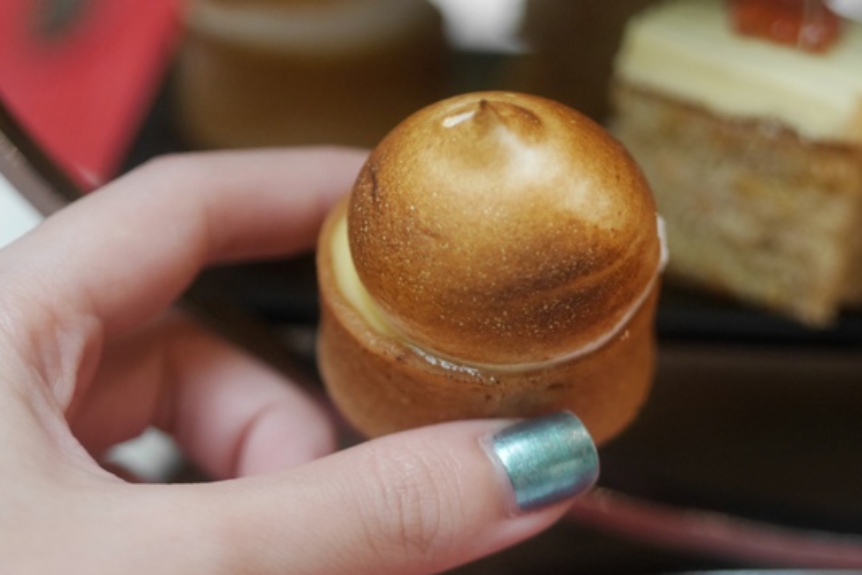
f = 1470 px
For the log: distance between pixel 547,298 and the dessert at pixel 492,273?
Approximately 0.8 centimetres.
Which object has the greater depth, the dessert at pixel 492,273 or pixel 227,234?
I think pixel 227,234.
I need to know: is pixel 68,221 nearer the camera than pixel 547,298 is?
No.
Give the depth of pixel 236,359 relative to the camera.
28.6 centimetres, roughly.
